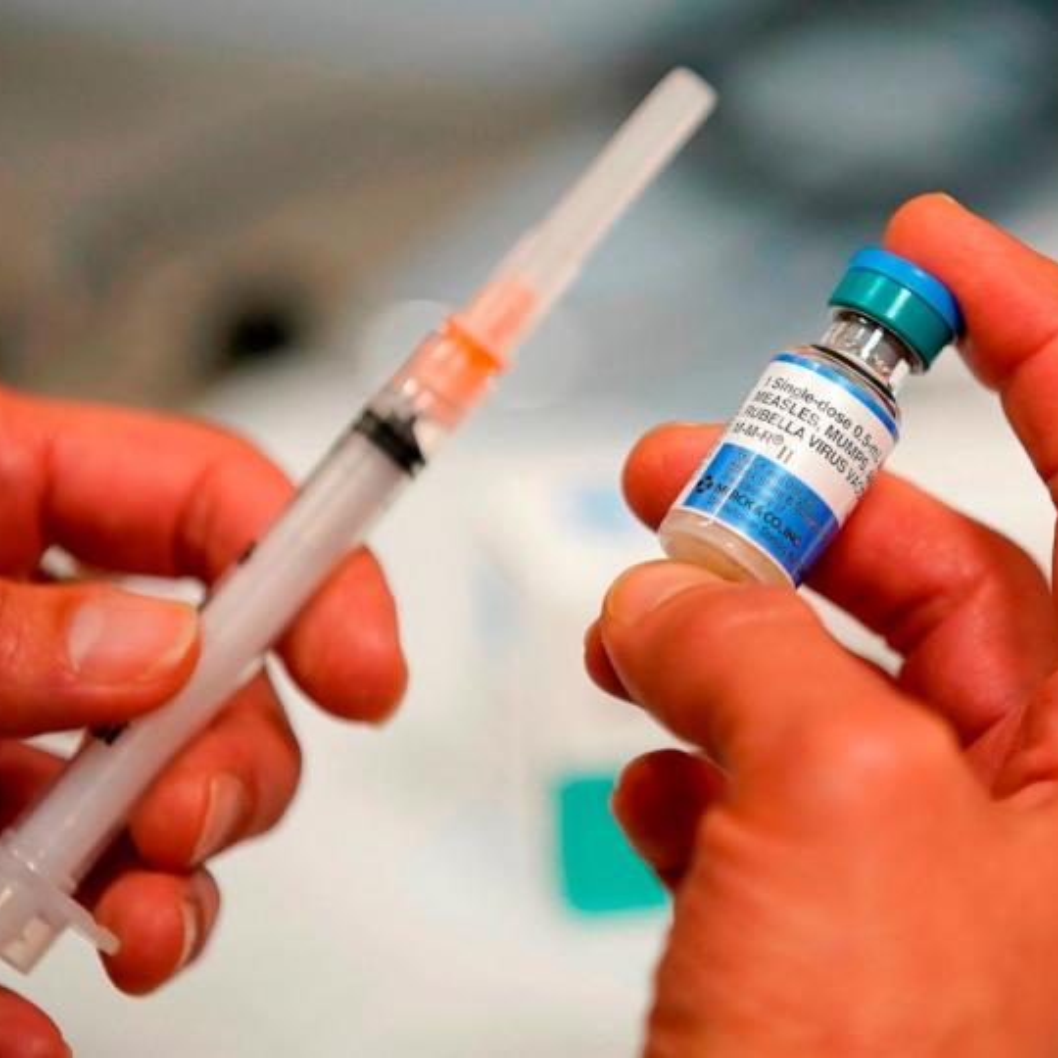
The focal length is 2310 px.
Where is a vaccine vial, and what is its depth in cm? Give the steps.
Pixel: (812, 428)
Edges: (710, 569), (925, 271)
Size in the image = sqrt((925 - 710)**2 + (569 - 271)**2) = 367 px
Physical size ~ 3.6 cm
Distance = focal length * physical size / size in the image = 2310 * 3.6 / 367 = 22.7 cm
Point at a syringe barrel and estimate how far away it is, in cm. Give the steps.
Pixel: (220, 659)
Edges: (36, 870), (384, 451)
Size in the image = sqrt((384 - 36)**2 + (870 - 451)**2) = 545 px
Physical size ~ 6.3 cm
Distance = focal length * physical size / size in the image = 2310 * 6.3 / 545 = 26.7 cm
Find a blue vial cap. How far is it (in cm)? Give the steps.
Pixel: (900, 300)
Edges: (849, 267), (961, 334)
Size in the image = sqrt((961 - 849)**2 + (334 - 267)**2) = 131 px
Physical size ~ 1.3 cm
Distance = focal length * physical size / size in the image = 2310 * 1.3 / 131 = 22.9 cm
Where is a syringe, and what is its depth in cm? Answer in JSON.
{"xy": [267, 586], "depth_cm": 26.7}
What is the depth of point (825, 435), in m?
0.22
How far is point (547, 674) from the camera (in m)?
0.30
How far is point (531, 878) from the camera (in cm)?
30.7
